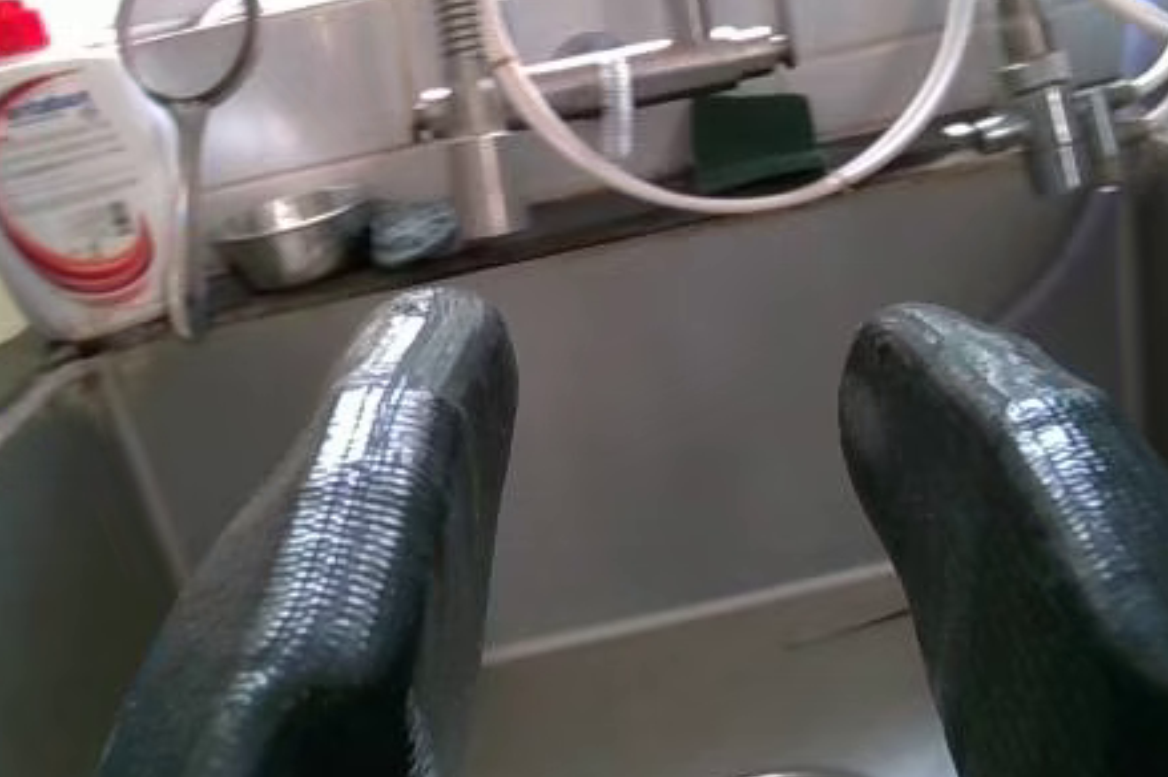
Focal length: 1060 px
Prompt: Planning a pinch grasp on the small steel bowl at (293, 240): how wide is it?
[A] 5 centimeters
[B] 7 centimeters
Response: [B] 7 centimeters

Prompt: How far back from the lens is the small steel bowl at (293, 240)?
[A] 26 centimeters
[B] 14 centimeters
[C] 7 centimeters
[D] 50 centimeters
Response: [D] 50 centimeters

